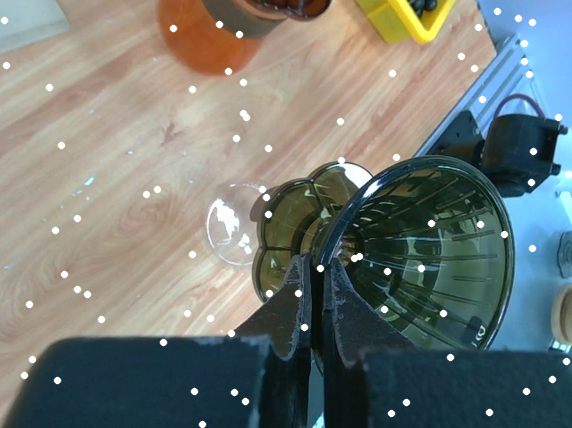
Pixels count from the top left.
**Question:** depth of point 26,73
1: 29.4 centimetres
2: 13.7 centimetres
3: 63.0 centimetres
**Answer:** 1

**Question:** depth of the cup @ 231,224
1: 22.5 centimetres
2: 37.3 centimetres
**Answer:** 2

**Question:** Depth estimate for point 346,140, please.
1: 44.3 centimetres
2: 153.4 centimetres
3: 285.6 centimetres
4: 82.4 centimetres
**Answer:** 1

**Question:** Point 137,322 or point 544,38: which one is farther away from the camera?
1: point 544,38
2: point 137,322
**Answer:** 1

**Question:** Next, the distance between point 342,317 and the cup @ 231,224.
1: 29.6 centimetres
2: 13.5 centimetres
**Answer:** 1

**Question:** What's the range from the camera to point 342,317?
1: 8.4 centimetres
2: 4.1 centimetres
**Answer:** 1

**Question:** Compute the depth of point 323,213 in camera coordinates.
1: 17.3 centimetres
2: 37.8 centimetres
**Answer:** 1

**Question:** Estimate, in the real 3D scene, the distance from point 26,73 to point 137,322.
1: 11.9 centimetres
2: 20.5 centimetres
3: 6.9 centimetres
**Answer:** 2

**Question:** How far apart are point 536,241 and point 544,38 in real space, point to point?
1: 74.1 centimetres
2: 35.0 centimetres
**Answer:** 2

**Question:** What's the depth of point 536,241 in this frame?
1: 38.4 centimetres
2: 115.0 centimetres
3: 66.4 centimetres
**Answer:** 3

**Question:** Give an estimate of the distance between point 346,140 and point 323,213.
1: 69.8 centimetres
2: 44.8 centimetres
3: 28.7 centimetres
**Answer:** 3

